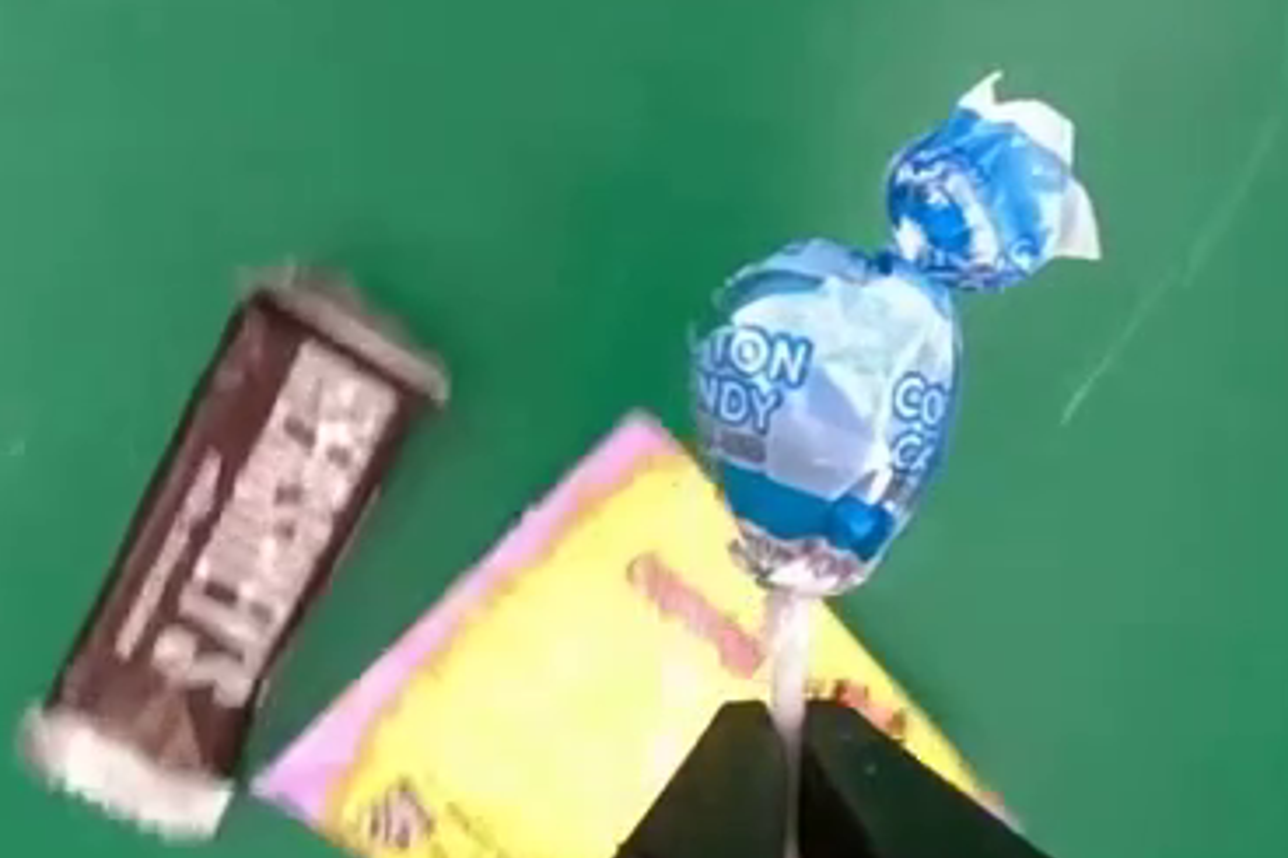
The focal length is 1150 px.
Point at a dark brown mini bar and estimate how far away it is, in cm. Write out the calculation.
Position in the image: (232, 548)
Edges: (140, 503), (313, 596)
Span in pixels = √((313 − 140)² + (596 − 503)²) = 196 px
True span ≈ 2.7 cm
Distance = focal length × true span / span in pixels = 1150 × 2.7 / 196 = 15.8 cm
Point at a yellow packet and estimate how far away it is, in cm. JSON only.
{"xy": [568, 702], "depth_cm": 15.8}
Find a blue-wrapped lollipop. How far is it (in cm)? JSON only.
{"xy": [827, 372], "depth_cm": 8.4}
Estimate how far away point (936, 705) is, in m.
0.176
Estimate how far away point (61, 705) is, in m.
0.165
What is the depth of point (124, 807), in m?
0.170
